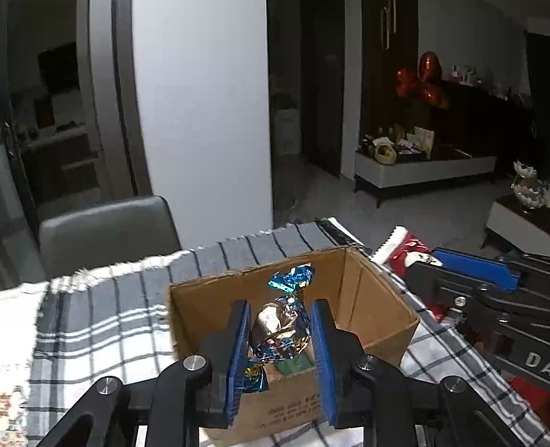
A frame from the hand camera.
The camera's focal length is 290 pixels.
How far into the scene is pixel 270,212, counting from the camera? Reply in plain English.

From the lens, pixel 270,212 is about 160.0cm away.

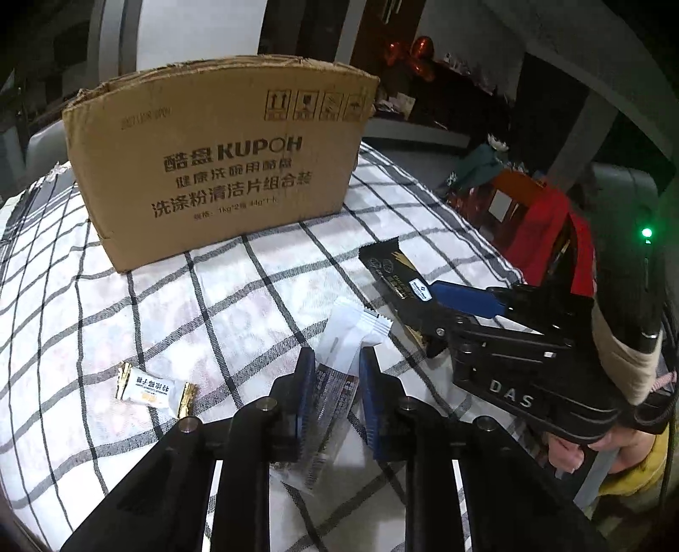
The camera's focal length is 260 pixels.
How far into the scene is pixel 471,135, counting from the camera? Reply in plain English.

From the lens, pixel 471,135 is about 280.3cm away.

